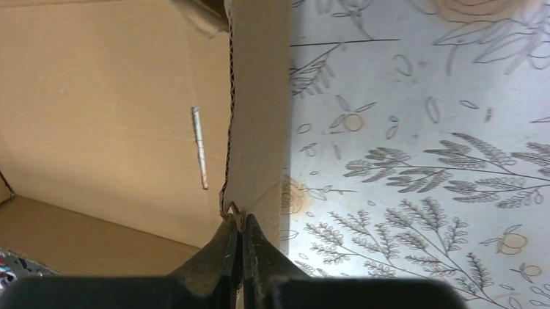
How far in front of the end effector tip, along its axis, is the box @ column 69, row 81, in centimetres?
~11.7 cm.
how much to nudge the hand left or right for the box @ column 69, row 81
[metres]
Left 0.123 m.
